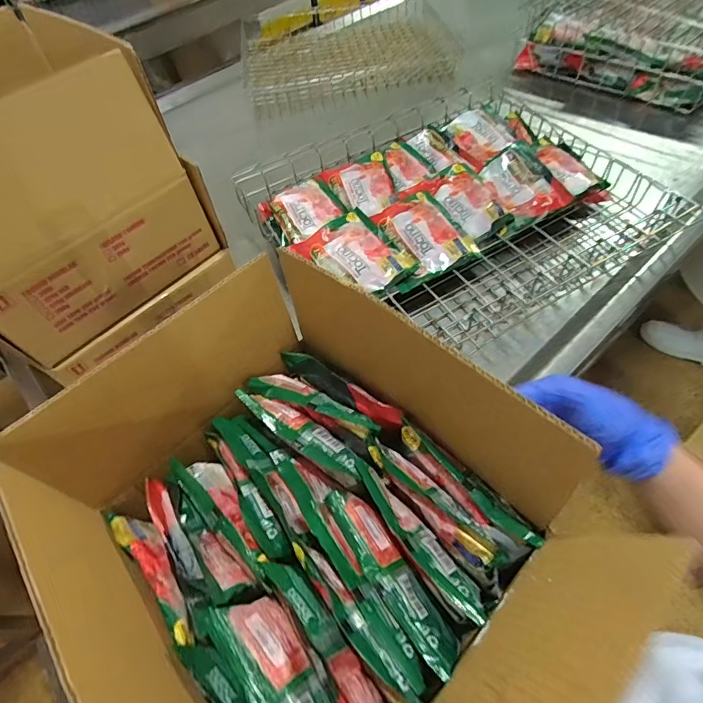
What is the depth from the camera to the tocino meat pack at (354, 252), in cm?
63.8
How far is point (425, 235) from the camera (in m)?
0.63
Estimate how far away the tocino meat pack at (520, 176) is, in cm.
68.9
